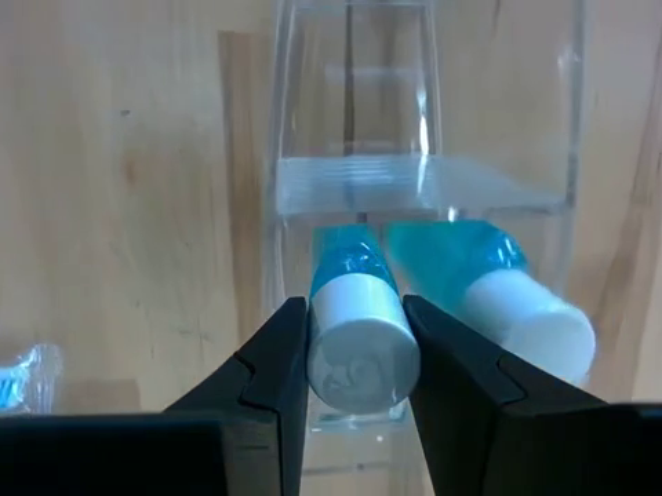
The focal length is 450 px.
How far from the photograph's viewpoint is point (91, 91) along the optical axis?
0.143 meters

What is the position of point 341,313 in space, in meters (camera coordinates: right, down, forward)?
(0.002, 0.012, 0.083)

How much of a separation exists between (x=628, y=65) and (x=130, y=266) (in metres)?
0.194

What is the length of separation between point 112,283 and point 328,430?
10.7cm

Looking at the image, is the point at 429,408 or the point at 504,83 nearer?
the point at 429,408

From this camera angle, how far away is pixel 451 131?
0.161 meters

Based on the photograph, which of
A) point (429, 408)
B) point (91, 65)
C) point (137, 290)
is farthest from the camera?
point (137, 290)

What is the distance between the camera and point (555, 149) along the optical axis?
0.550 feet

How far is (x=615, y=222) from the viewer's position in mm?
181

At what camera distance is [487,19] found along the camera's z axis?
0.151 metres

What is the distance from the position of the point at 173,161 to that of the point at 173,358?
0.076 metres

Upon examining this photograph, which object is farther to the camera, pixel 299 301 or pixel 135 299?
pixel 135 299

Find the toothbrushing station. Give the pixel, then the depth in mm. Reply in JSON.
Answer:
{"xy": [425, 179], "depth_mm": 161}

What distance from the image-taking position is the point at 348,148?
158 mm

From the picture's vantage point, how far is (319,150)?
15.7 centimetres

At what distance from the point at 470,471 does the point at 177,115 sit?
0.436 ft

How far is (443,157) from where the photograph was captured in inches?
6.39

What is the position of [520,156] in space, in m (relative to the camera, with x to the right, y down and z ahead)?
(0.070, -0.034, 0.167)
